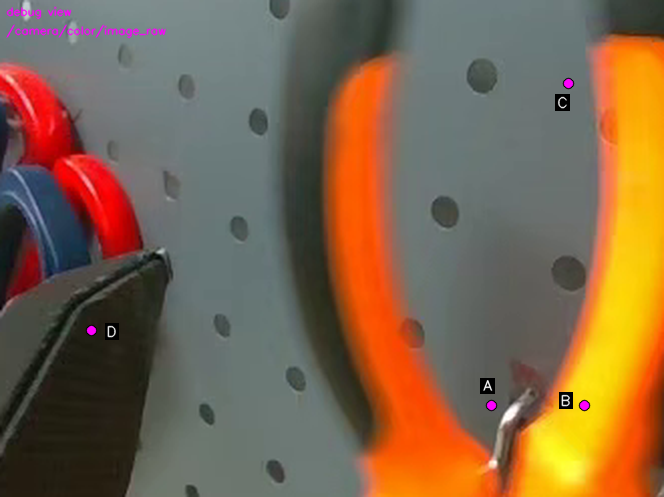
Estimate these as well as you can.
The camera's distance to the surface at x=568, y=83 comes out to 11.3 centimeters.
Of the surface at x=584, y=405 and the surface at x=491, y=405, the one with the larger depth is the surface at x=491, y=405.
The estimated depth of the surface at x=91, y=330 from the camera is 8.1 centimeters.
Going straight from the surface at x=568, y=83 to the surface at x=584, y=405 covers 4.6 centimeters.
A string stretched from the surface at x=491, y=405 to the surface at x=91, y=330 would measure 7.3 centimeters.
